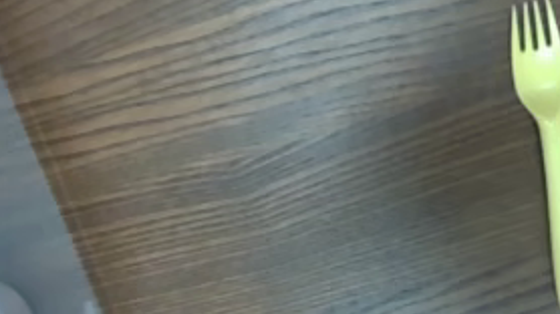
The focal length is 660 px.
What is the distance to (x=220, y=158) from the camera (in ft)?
1.138

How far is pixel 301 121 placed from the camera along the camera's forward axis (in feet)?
1.099

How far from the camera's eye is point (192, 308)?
0.367 m

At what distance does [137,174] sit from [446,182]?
163 mm

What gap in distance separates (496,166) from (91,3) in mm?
224

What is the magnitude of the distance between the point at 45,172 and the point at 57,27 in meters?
0.079

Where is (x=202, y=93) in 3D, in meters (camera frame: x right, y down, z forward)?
(-0.039, -0.033, 0.342)

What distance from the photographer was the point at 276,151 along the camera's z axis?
1.117 feet

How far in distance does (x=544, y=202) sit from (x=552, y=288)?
0.046 m

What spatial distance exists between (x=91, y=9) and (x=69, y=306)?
15.8 centimetres

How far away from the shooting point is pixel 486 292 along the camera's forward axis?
13.15 inches

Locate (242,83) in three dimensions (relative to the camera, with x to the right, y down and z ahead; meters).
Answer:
(-0.018, -0.038, 0.337)

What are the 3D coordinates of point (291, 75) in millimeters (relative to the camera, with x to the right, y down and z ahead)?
(6, -42, 331)

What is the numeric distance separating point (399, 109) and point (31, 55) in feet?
0.647

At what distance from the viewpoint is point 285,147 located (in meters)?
0.339

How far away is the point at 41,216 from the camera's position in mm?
361

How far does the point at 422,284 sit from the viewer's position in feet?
1.115

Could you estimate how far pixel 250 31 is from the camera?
33.1 centimetres
